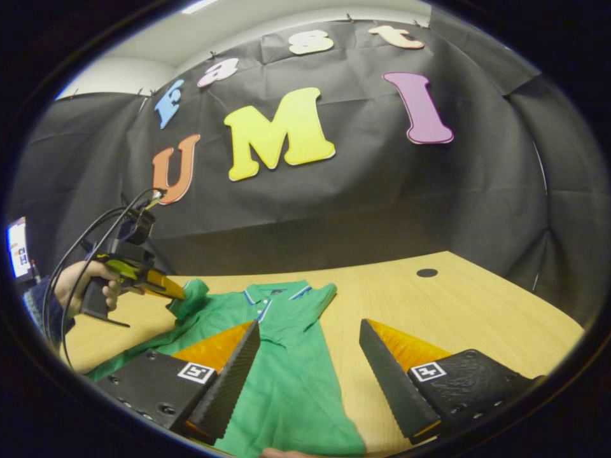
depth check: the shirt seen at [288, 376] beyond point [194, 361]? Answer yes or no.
yes
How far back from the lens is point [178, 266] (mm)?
726 mm
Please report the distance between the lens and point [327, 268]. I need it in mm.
602 mm
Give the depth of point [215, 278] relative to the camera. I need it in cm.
65.8 cm
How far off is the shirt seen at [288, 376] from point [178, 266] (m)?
0.737 m
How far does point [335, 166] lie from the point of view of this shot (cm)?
52.2 cm
